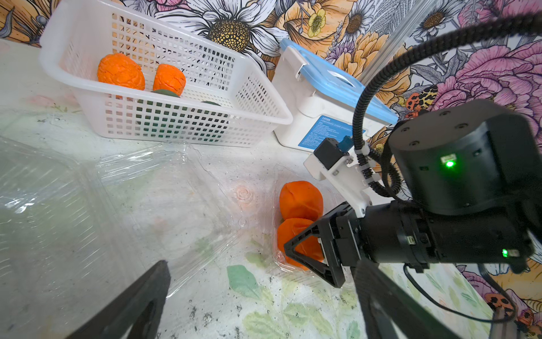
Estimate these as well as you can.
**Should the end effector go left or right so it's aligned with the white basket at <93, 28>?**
That's left.

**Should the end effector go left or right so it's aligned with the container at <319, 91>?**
That's right.

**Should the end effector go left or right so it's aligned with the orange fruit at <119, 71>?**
That's left.

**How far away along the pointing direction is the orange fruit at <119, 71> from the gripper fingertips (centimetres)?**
About 26.9 cm.

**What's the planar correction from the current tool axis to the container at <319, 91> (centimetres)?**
Aligning the claw with the container at <319, 91> in gripper coordinates takes 11.0 cm to the right and 3.8 cm up.

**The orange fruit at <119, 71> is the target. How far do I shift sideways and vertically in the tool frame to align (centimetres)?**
It's 23.1 cm to the left and 7.5 cm up.

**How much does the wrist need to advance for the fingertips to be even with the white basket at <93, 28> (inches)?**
Roughly 12.4 in.

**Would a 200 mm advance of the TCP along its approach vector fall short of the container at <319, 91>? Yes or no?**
yes

